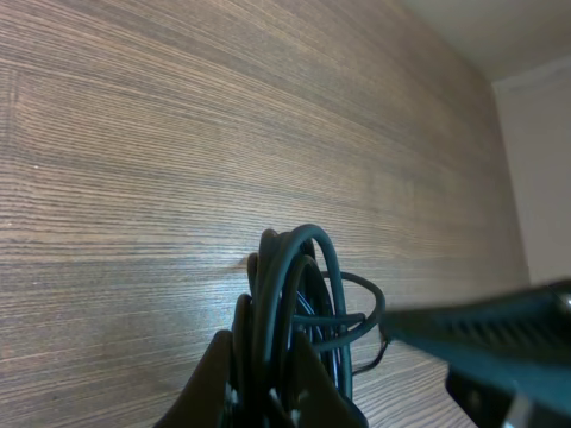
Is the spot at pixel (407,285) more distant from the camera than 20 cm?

yes

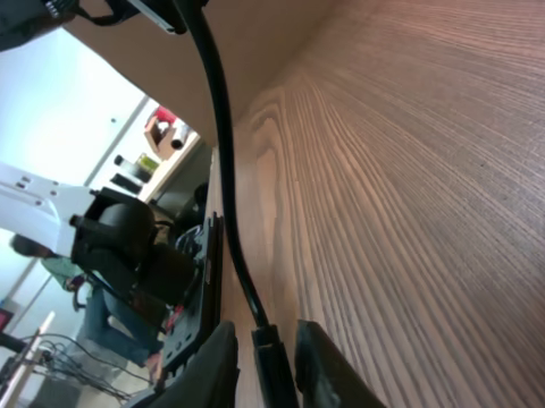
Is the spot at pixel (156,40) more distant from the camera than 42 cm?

yes

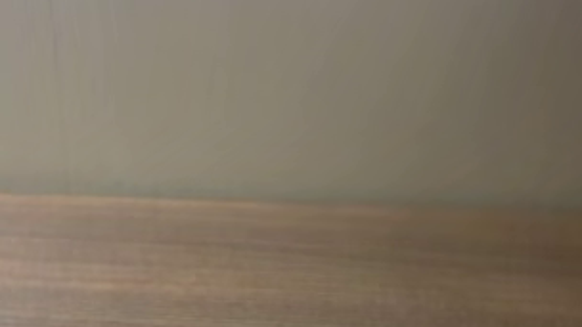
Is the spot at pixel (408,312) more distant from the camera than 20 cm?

yes

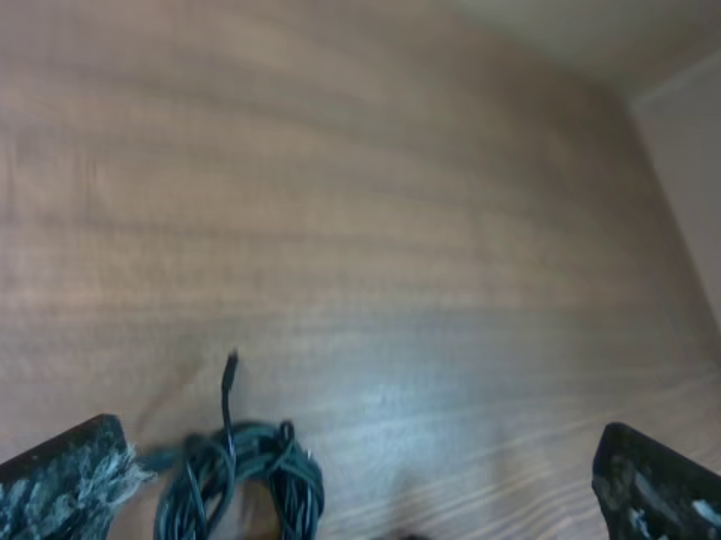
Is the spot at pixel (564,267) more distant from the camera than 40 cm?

yes

